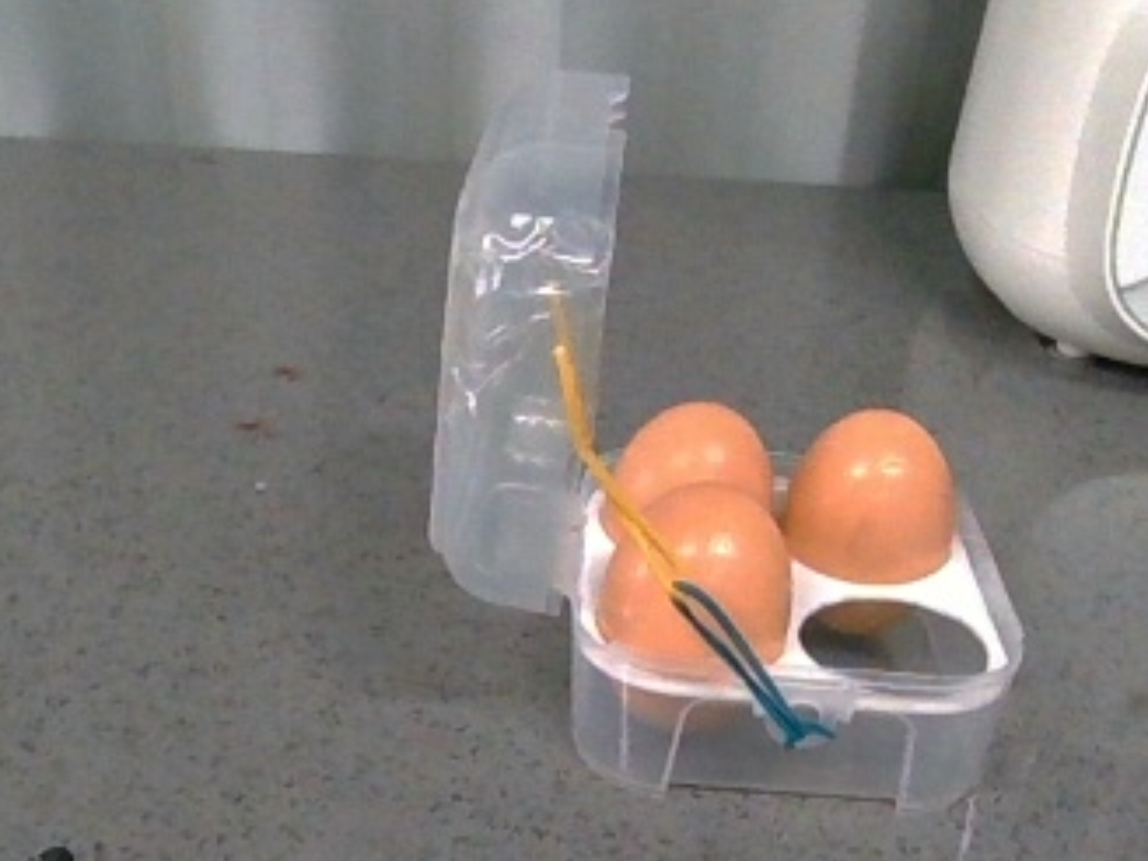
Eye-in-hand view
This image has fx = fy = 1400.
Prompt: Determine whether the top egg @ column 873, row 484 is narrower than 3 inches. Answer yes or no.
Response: Yes

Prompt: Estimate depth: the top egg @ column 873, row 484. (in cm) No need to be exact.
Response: 33

